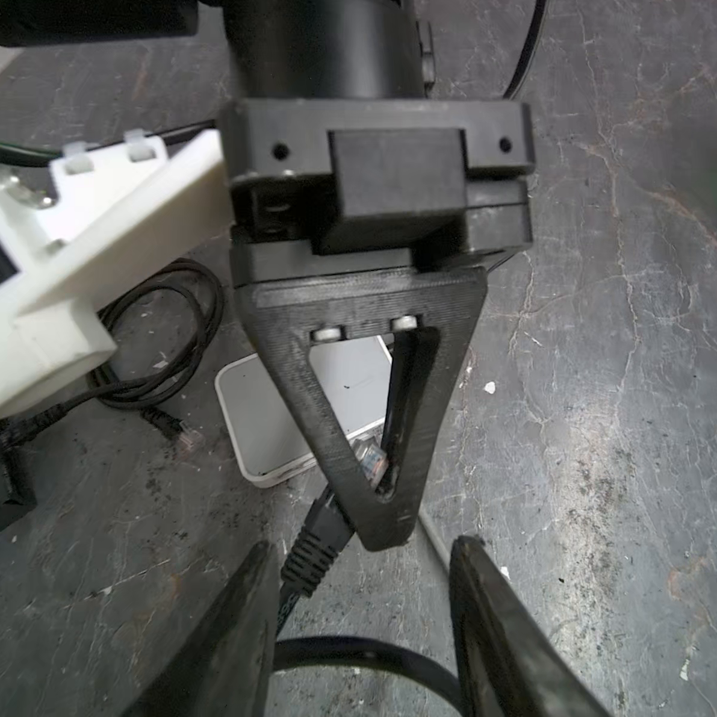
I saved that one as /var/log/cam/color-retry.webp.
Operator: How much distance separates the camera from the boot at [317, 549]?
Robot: That's 119 millimeters.
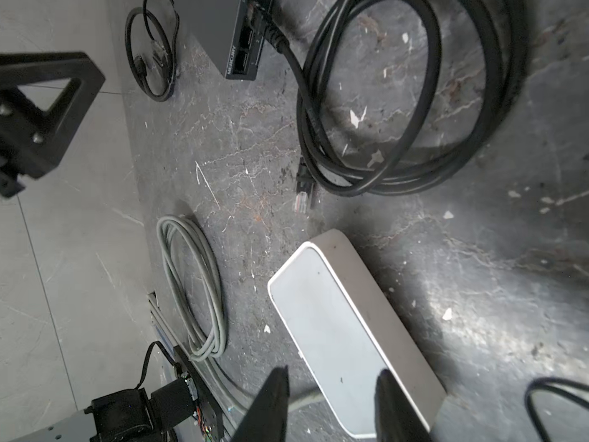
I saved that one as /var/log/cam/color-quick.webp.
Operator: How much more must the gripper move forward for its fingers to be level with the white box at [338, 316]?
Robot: I'd say 53 millimeters.
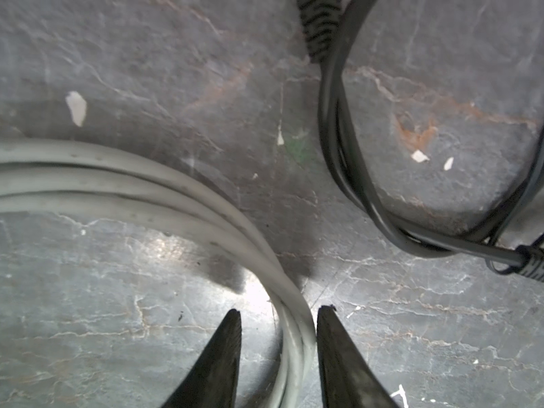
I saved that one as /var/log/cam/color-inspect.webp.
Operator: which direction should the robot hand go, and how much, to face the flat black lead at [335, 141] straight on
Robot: 20 millimeters to the right and 68 millimeters up to line up with the flat black lead at [335, 141].
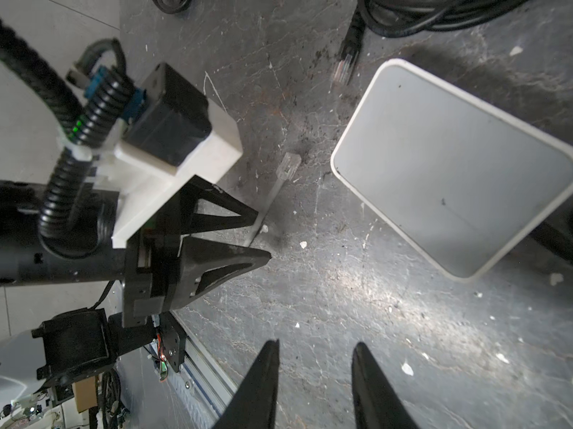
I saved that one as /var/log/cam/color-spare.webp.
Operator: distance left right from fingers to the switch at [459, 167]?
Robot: Roughly 70 millimeters to the right for the switch at [459, 167].
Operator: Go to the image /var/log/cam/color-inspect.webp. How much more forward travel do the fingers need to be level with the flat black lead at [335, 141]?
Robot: Estimated 15 millimeters.
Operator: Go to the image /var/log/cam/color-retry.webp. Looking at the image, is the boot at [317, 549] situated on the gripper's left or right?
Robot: Easy: left.
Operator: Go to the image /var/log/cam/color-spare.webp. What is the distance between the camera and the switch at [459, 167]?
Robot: About 114 millimeters.
